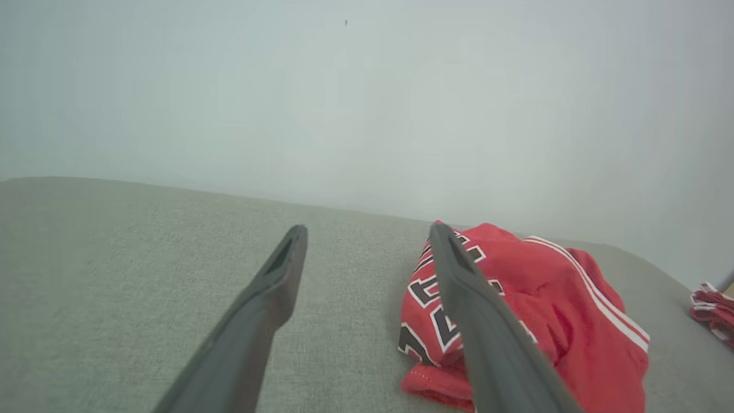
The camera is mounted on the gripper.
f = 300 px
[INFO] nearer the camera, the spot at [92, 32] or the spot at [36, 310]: The spot at [36, 310]
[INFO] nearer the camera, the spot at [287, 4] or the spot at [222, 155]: The spot at [287, 4]
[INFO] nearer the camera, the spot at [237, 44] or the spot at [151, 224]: The spot at [151, 224]
